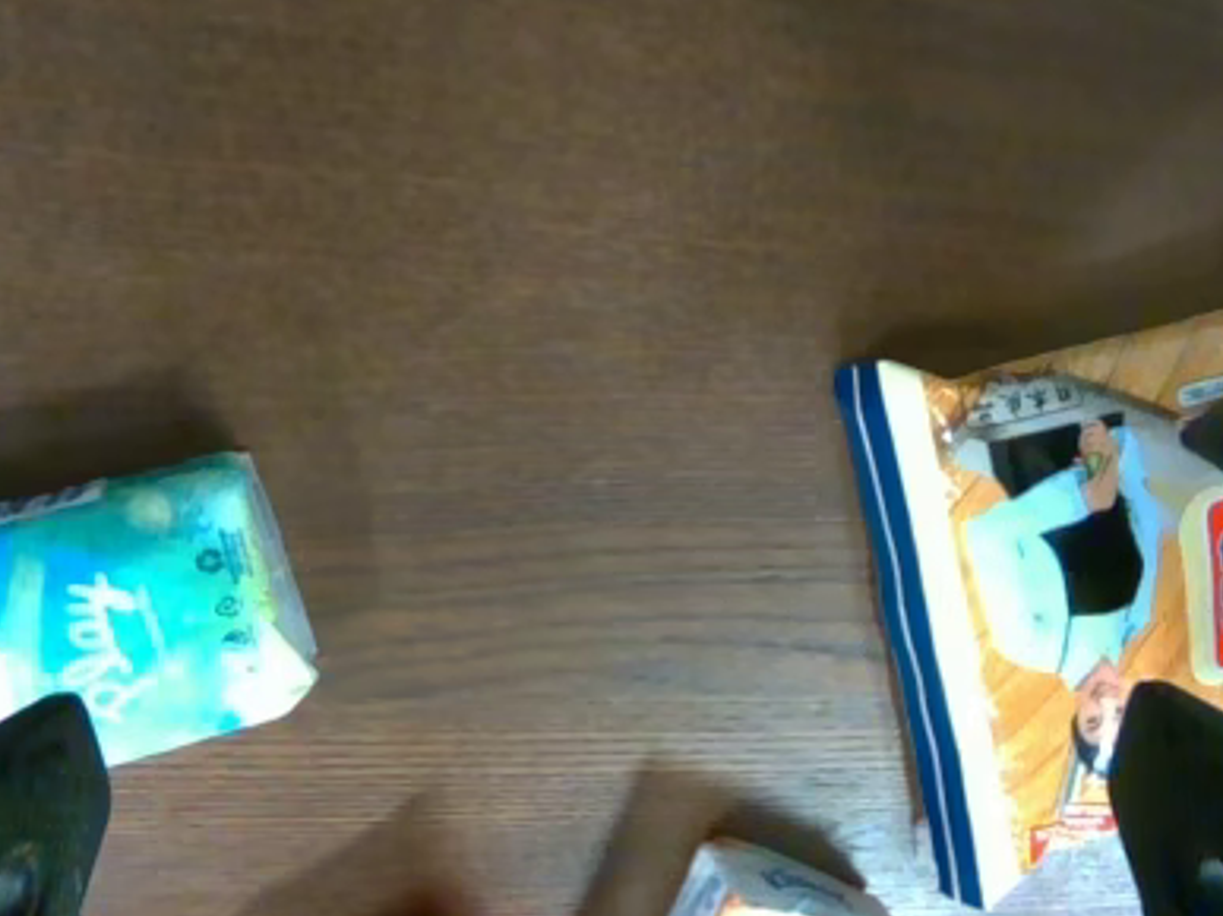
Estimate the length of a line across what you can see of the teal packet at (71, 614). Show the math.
Real size ≈ 5.4 cm
Edge pixels: (38, 496), (113, 764)
Size in the image = √((113 - 38)² + (764 - 496)²) = 278 px
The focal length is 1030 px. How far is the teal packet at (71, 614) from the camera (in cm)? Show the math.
Depth = focal length × real size / size in the image = 1030 × 5.4 / 278 = 20.0 cm
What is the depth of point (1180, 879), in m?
0.085
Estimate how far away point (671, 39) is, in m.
0.227
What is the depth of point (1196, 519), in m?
0.234
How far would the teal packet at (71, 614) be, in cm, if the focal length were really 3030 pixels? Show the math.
Depth = focal length × real size / size in the image = 3030 × 5.4 / 278 = 58.9 cm
